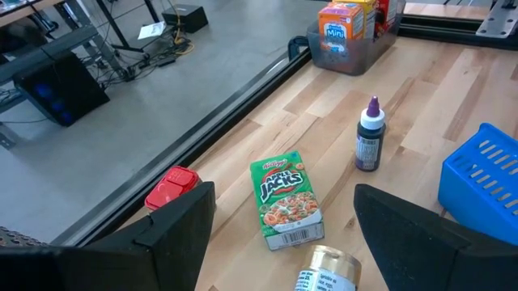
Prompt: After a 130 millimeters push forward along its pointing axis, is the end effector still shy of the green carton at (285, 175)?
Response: Yep

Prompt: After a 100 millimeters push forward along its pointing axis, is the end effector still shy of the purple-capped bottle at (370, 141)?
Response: Yep

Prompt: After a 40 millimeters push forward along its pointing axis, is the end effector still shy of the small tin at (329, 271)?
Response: Yep

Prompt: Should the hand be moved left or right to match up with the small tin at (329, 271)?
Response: Right

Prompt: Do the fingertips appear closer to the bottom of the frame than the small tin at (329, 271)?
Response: Nope

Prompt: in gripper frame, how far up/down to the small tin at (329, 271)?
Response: 138 millimeters down

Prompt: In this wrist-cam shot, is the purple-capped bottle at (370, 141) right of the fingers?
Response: Yep

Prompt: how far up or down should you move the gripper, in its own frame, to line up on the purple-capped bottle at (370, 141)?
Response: 52 millimeters down

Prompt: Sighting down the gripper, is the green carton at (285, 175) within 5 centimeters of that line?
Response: Nope

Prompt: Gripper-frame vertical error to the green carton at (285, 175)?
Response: 101 millimeters down

